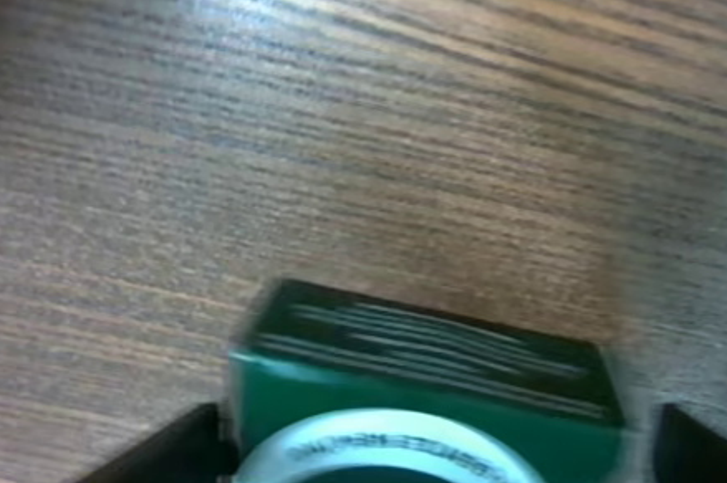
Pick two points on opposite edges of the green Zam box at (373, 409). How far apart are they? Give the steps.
Physical span ≈ 6.1 cm
Edges: (232, 409), (620, 409)
Span in the image = 620 − 232 = 388 px
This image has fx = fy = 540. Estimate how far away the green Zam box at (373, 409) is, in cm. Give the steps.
Depth = focal length × physical span / span in the image = 540 × 6.1 / 388 = 8.5 cm
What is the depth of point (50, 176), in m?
0.099
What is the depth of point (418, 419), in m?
0.079
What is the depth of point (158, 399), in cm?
11.8
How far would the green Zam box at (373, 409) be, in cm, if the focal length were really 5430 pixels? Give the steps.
Depth = focal length × physical span / span in the image = 5430 × 6.1 / 388 = 85.4 cm
